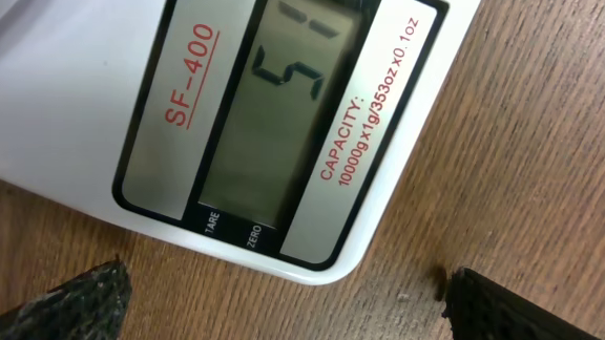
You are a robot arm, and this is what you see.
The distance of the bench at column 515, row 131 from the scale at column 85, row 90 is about 0.106 m.
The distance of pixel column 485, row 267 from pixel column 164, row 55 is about 0.102 m.
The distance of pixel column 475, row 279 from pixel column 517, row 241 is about 0.021 m.
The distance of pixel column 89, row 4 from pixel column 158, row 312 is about 0.089 m.
